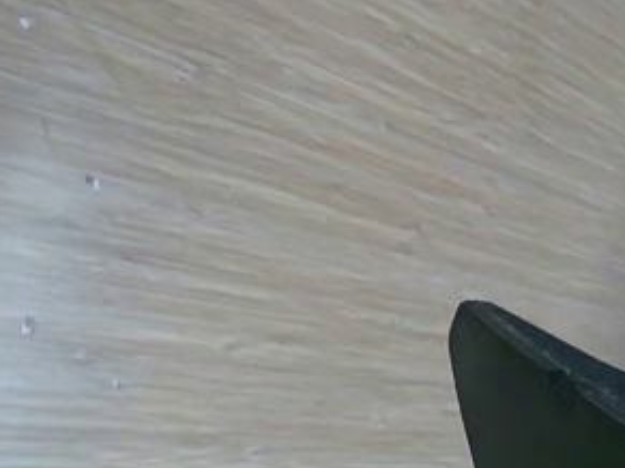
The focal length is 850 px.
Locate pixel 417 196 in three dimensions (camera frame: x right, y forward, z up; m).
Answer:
(0.048, 0.403, 0.018)

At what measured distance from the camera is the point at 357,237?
381mm

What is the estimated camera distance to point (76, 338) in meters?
0.296

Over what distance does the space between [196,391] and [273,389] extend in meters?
0.041

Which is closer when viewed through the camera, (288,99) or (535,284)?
(288,99)

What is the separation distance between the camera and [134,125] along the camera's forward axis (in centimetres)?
29.5

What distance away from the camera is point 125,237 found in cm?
30.2

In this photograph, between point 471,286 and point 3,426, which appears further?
point 471,286

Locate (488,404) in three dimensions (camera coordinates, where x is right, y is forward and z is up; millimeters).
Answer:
(27, 136, -27)

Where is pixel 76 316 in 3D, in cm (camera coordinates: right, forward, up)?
(-8.4, 29.4, -2.9)

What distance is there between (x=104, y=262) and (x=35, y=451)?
0.072m

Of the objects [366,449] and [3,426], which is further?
[366,449]

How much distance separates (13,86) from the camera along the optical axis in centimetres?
26.3

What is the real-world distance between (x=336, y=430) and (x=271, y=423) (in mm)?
41

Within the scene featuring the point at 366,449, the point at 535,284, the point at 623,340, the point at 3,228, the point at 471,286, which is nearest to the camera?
the point at 3,228

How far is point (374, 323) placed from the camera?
1.313 ft

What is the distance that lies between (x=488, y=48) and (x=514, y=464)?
0.321 metres

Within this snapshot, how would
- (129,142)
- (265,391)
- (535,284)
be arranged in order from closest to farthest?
(129,142) < (265,391) < (535,284)

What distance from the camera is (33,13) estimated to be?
0.860 ft

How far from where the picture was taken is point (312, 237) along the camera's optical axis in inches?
14.30

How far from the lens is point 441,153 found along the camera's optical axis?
1.339 feet

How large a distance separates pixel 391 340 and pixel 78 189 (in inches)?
7.26

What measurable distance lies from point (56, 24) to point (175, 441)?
0.552 ft
